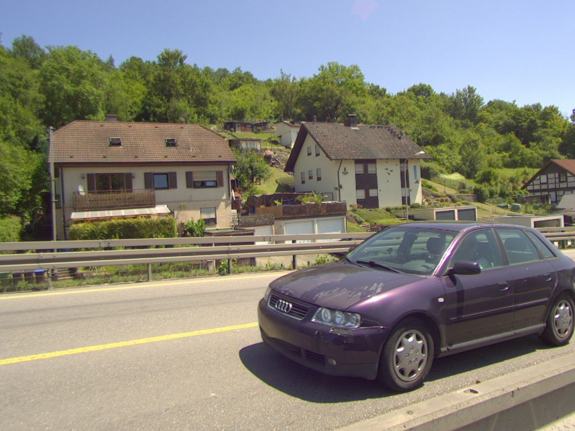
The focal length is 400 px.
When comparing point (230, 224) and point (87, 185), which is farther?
point (230, 224)

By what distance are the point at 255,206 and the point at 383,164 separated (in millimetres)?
17662

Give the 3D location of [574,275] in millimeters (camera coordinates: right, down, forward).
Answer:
(3376, 680, 4772)

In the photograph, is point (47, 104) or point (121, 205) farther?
point (47, 104)

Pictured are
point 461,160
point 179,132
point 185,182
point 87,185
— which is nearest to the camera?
point 87,185

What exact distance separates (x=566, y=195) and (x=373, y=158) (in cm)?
3025

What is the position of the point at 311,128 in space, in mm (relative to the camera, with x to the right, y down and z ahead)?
(2830, -9729, 46514)

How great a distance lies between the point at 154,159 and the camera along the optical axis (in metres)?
28.9

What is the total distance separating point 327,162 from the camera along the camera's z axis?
4472cm

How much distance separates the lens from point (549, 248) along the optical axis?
4.90 metres

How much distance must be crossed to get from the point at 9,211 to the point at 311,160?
101ft

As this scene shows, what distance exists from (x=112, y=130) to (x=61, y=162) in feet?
18.0

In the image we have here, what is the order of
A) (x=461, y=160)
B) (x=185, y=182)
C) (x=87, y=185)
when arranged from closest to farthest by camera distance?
(x=87, y=185)
(x=185, y=182)
(x=461, y=160)

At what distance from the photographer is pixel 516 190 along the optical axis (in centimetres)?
6426

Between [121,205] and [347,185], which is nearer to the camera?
[121,205]

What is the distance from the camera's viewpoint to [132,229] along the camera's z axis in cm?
2503

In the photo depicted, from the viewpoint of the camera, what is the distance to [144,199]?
1090 inches

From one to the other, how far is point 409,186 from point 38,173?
1513 inches

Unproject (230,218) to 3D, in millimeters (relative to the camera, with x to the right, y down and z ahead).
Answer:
(-4579, 186, 31991)

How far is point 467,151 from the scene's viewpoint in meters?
75.9

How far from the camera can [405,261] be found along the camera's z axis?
4.66 m

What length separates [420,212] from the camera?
3986 centimetres

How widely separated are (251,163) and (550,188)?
161ft
